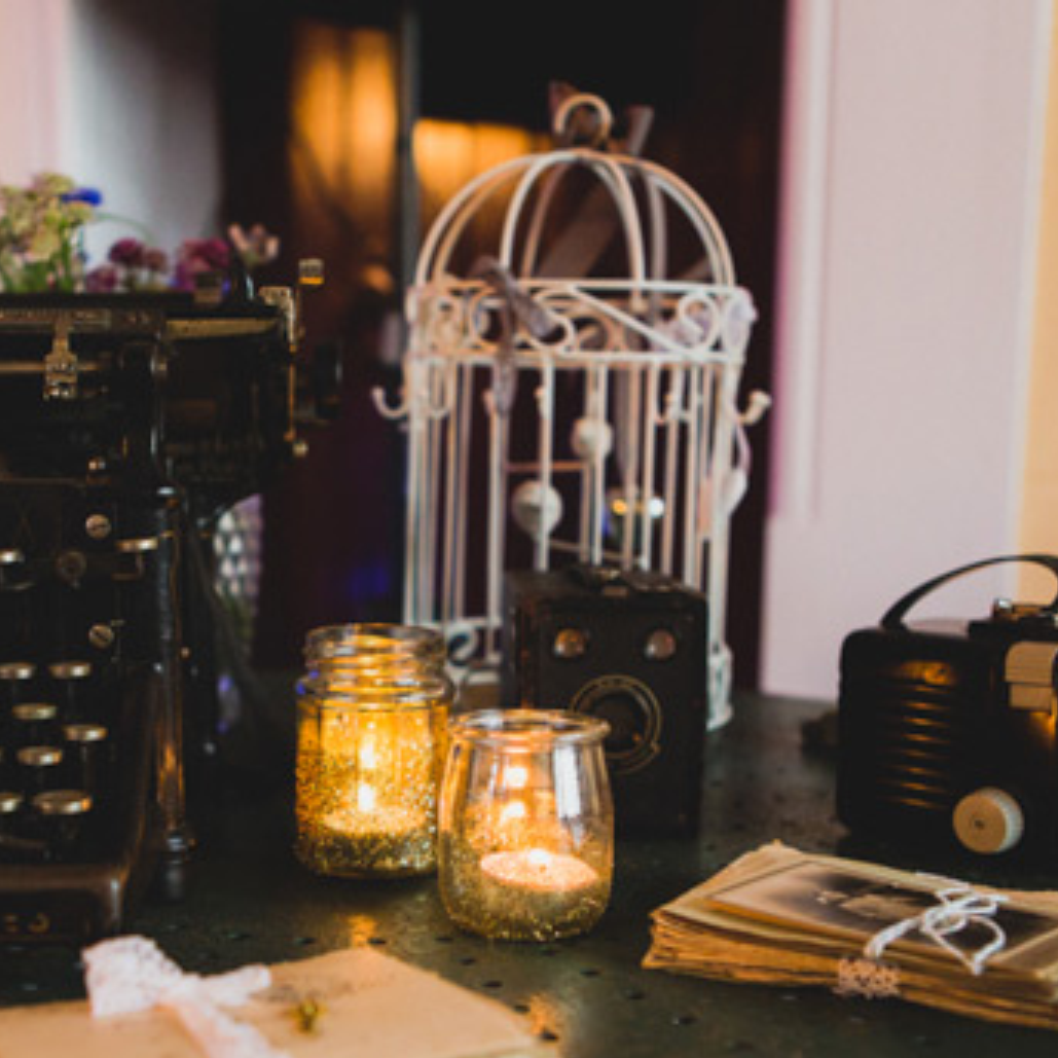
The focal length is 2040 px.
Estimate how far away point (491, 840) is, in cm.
68.1
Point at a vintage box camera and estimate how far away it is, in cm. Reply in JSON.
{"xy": [1004, 729], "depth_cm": 75.4}
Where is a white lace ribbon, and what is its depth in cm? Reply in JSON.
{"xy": [211, 1031], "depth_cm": 57.1}
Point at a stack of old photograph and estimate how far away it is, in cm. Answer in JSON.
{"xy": [936, 942], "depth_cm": 63.1}
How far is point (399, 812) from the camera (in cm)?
74.9
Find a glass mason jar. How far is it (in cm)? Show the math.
Pixel: (368, 751)
Edge pixels: (362, 874), (377, 624)
Apparent size = sqrt((377 - 362)^2 + (874 - 624)^2) = 250 px
Real size: about 9.1 cm
Depth = focal length * real size / apparent size = 2040 * 9.1 / 250 = 74.3 cm
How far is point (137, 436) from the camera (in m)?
0.741
